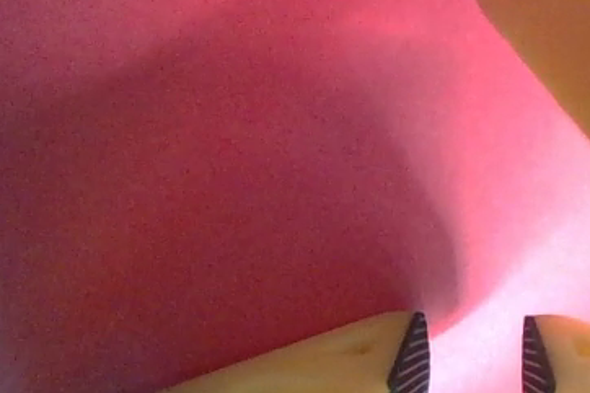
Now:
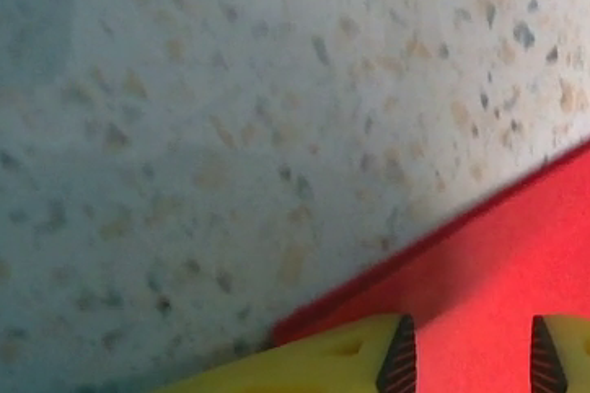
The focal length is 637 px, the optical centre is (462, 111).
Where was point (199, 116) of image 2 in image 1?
moved
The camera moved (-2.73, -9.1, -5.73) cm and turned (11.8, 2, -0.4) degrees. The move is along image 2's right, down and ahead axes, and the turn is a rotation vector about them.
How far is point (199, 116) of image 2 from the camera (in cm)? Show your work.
Match in image 1: it moved, so can't triangulate
Depth ≈ 7.1 cm
